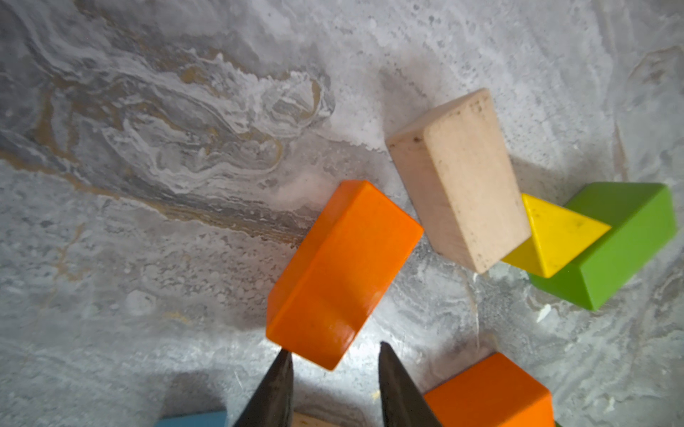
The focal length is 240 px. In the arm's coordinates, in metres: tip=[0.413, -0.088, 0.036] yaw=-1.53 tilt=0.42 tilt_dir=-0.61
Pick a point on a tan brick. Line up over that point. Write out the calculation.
Tan brick: at (459, 180)
Spot straight below the gripper: (326, 327)
Offset right in the image ~ 0.042 m
Offset up in the image ~ 0.063 m
Image right, in the arm's axes = (cos(yaw), sin(yaw)) = (cos(-1.53), sin(-1.53)) = (0.041, -0.999)
Image up, in the arm's axes = (-sin(yaw), cos(yaw)) = (0.999, 0.041)
Move = offset right * image right + offset up * image up = 0.042 * (0.041, -0.999) + 0.063 * (0.999, 0.041) = (0.065, -0.039) m
Goal = tip + move = (0.413, -0.088) + (0.065, -0.039) = (0.478, -0.127) m
Distance to move = sqrt(0.065**2 + (-0.039)**2) = 0.076 m
Already lined up (within 0.02 m)? 0.076 >= 0.02, so no
